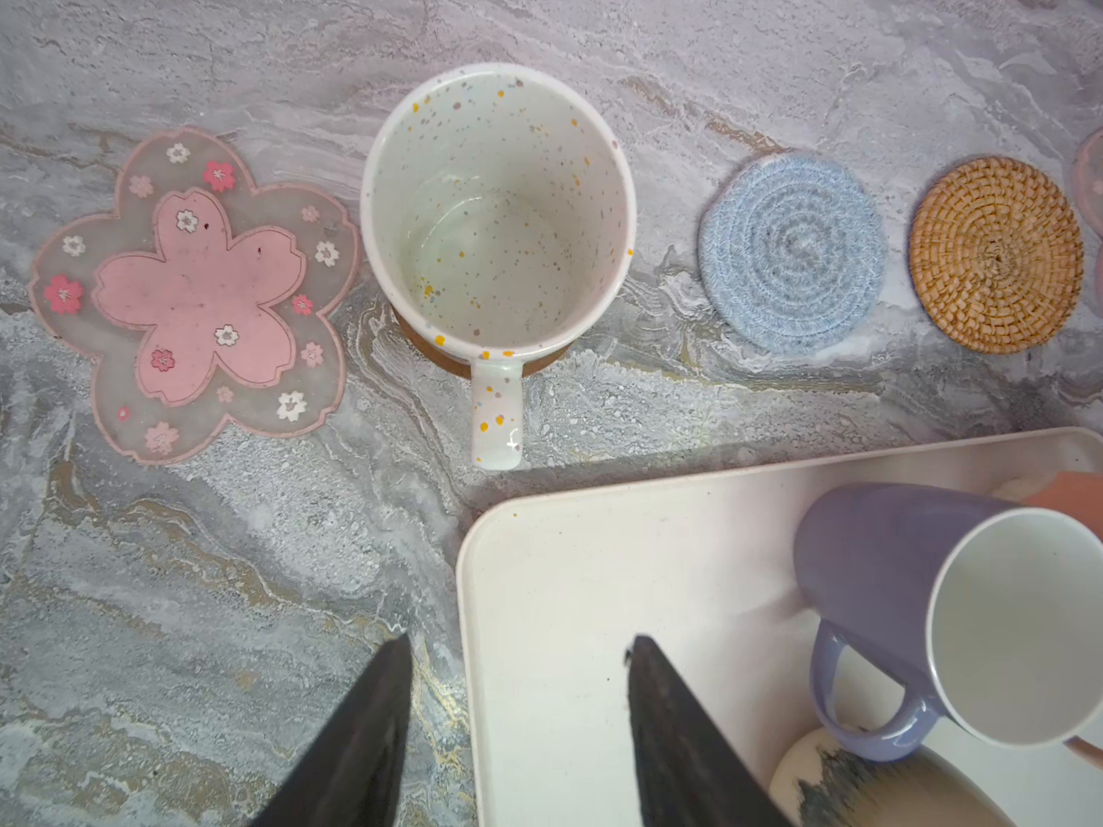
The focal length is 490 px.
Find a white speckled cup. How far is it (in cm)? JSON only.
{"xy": [492, 213], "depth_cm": 24.1}
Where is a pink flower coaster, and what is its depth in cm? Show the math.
Position in the image: (191, 297)
Endpoints: (132, 154), (288, 437)
Size in the image = sqrt((288 - 132)^2 + (437 - 154)^2) = 323 px
True size: about 15.2 cm
Depth = focal length * true size / size in the image = 490 * 15.2 / 323 = 23.1 cm
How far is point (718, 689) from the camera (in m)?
0.264
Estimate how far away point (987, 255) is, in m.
0.283
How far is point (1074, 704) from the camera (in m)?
0.192
